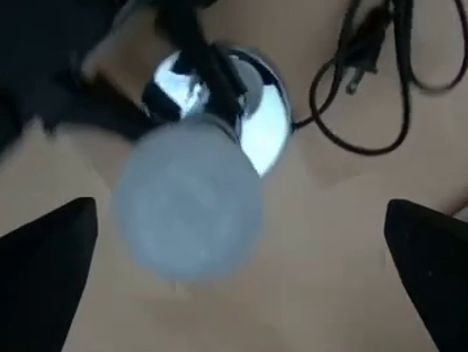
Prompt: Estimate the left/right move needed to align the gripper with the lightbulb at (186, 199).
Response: Left by 1.5 centimetres

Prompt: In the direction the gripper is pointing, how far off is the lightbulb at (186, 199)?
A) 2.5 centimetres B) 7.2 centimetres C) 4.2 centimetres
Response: C)

